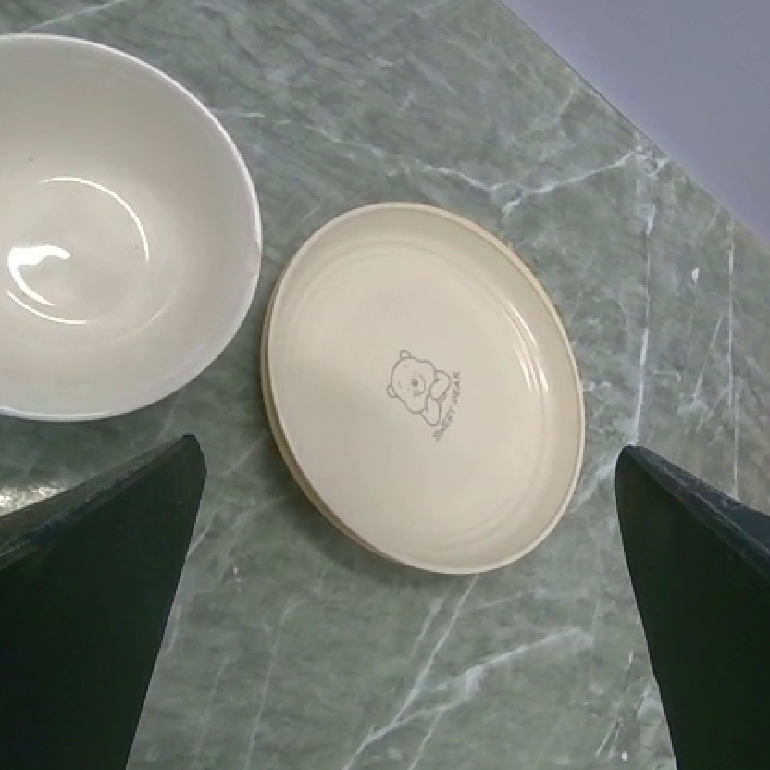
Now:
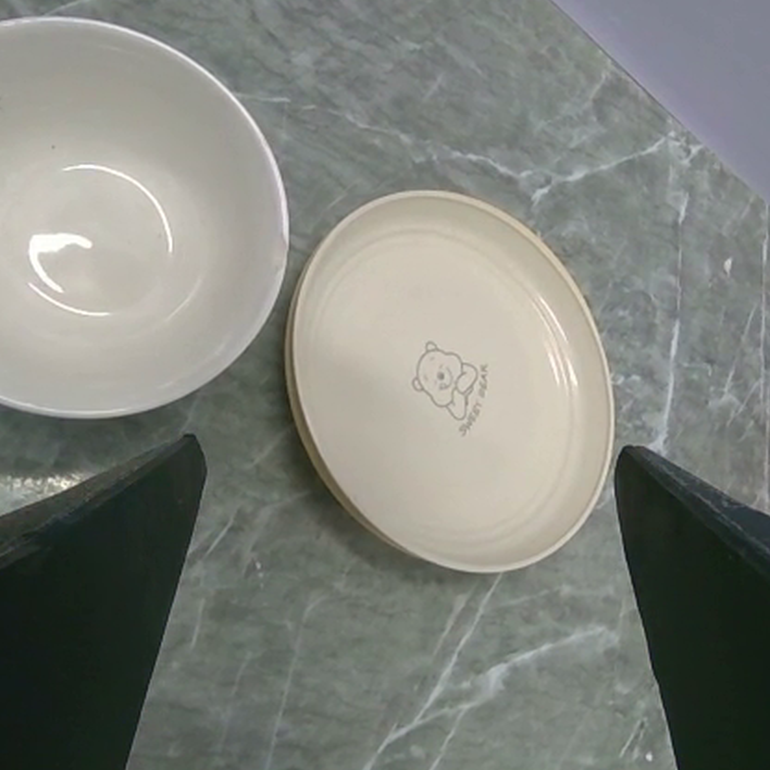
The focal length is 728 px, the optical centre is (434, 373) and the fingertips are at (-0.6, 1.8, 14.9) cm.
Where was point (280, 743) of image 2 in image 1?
[258, 746]
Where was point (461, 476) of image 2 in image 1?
[436, 481]
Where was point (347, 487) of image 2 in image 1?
[324, 492]
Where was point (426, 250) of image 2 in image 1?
[399, 261]
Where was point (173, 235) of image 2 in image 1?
[149, 246]
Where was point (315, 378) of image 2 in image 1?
[290, 386]
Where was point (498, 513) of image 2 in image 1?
[473, 516]
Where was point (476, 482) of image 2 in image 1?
[450, 486]
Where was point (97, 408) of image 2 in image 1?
[77, 411]
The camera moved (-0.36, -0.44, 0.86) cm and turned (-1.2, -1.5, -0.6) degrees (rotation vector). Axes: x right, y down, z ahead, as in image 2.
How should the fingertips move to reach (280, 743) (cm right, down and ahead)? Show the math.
In image 1: (258, 746)
Lens distortion: small
With the camera's turn undone = (258, 746) rotated by (1.2, 1.5, 0.6) degrees = (276, 723)
Disparity in y = 723 - 743 = -20 px
Pixels from centre = 723 - 373 = 350 px
Depth = (focal length * move down - pixels from centre * move ahead) / disparity = (728 * (-0.44) - 350 * 0.86) / (-20) = (-320.32 - 301) / (-20) = -621.32 / (-20) = 31.1 cm
Right of the camera ~ -6.7 cm
Down from the camera ~ 16.0 cm
Offset = (right, down, depth) - fingertips = (-6.7, 16.0, 31.1) - (-0.6, 1.8, 14.9) = (-6.1, 14.2, 16.2) cm
Between the fingers? no
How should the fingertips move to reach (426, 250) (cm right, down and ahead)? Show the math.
In image 1: (399, 261)
Lens distortion: small
With the camera's turn undone = (399, 261) rotated by (1.2, 1.5, 0.6) degrees = (419, 245)
Disparity in x = 419 - 426 = -7 px, too small to triangulate
Estimated depth ~ 39.5 cm
Right of the camera = (x - centre x) * depth / focal length = (426 - 434) * 39.5 / 728 = -0.4 cm
Down from the camera = (y - centre y) * depth / focal length = (250 - 373) * 39.5 / 728 = -6.7 cm
Offset = (right, down, depth) - fingertips = (-0.4, -6.7, 39.5) - (-0.6, 1.8, 14.9) = (0.2, -8.5, 24.6) cm
Between the fingers? no
